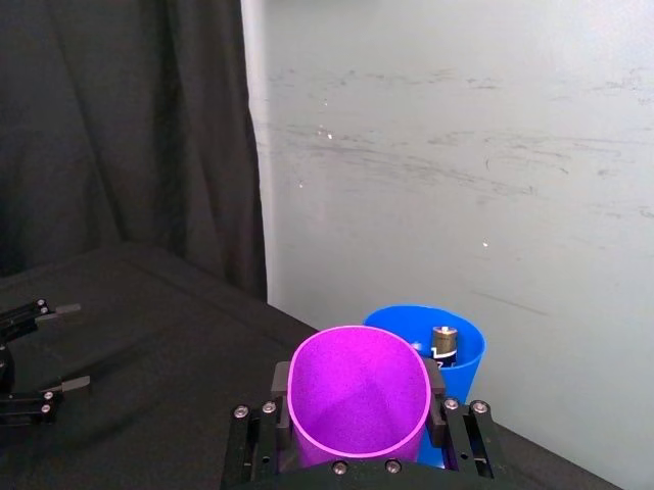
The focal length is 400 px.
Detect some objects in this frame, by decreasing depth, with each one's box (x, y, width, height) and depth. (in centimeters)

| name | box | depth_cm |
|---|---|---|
| black curtain | [0, 0, 266, 298] | 72.0 |
| battery | [431, 326, 27, 42] | 28.7 |

